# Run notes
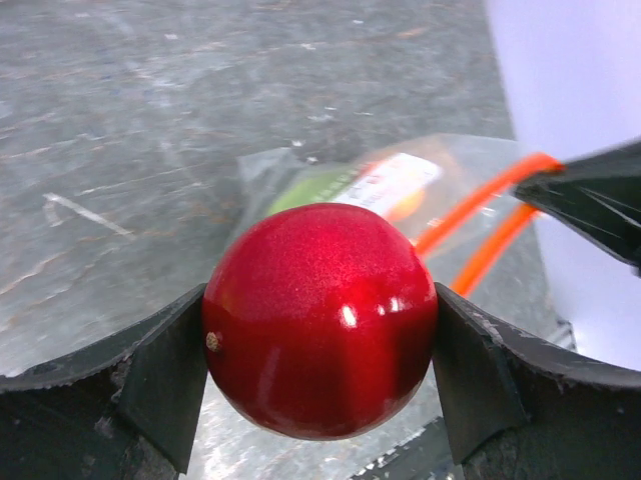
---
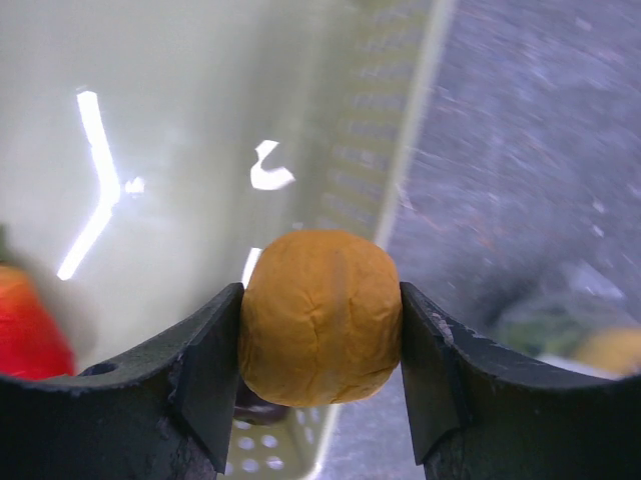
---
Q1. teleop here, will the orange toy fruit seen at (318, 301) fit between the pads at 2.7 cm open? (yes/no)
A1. No

